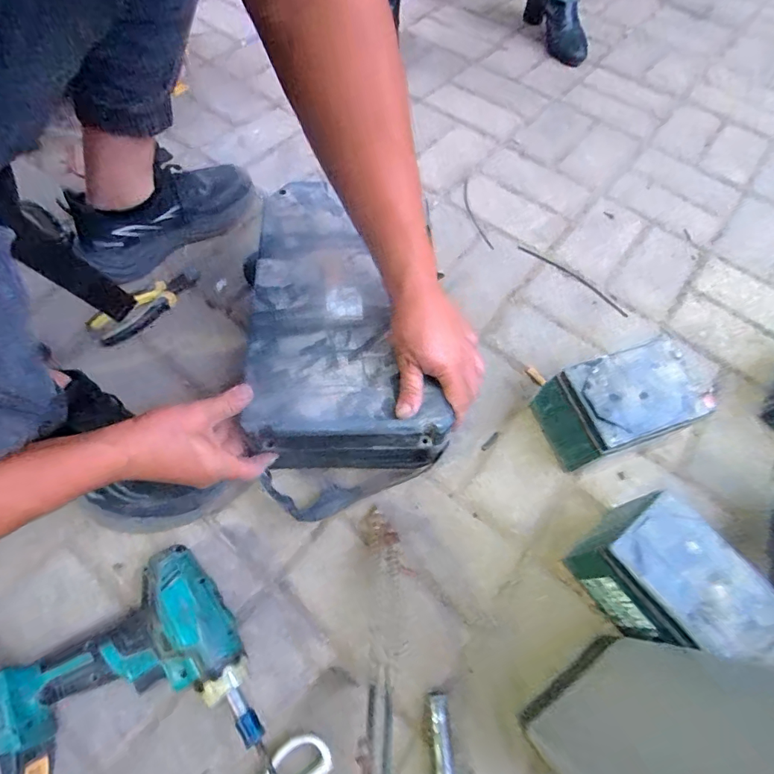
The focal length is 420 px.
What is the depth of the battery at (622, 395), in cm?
50.1
